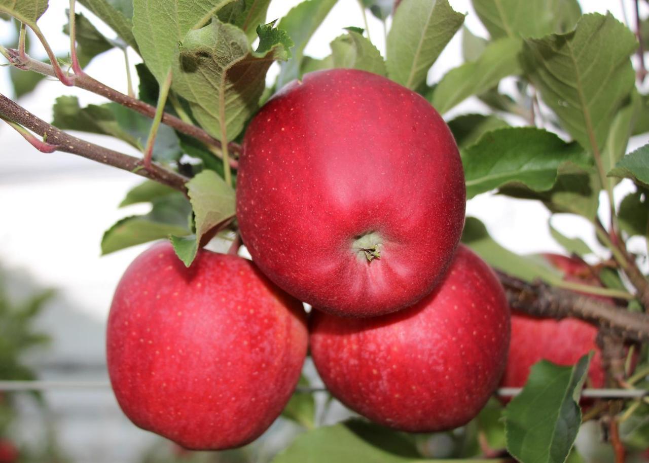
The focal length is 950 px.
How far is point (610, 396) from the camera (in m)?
0.38
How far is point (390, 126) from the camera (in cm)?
28.6
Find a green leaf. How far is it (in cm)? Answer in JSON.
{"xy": [584, 74], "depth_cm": 36.0}
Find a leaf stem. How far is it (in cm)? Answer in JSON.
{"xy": [157, 119], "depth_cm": 30.3}
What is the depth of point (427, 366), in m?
0.32
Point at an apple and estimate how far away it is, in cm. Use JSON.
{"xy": [350, 193], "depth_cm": 27.7}
